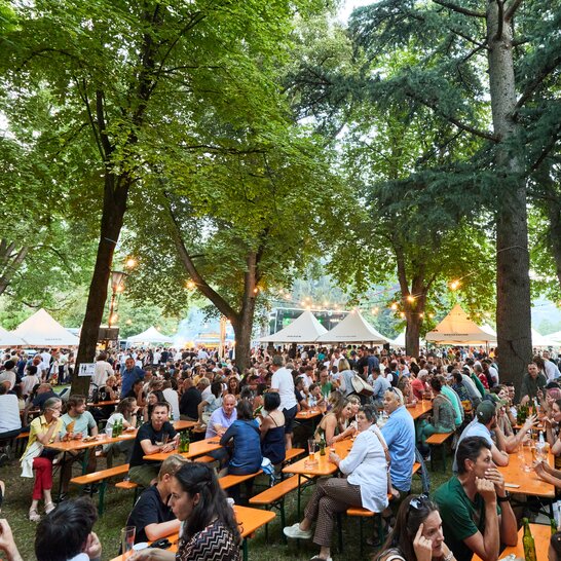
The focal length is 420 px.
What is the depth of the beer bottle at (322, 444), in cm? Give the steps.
Edges: (322, 433), (322, 455)
True size: about 28.8 cm
Apparent size = 455 - 433 = 22 px
Distance from the camera = focal length * true size / apparent size = 420 * 28.8 / 22 = 549.8 cm
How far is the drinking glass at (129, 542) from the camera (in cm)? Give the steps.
Edges: (126, 526), (126, 554)
True size: about 17.5 cm
Apparent size = 554 - 526 = 28 px
Distance from the camera = focal length * true size / apparent size = 420 * 17.5 / 28 = 262.5 cm
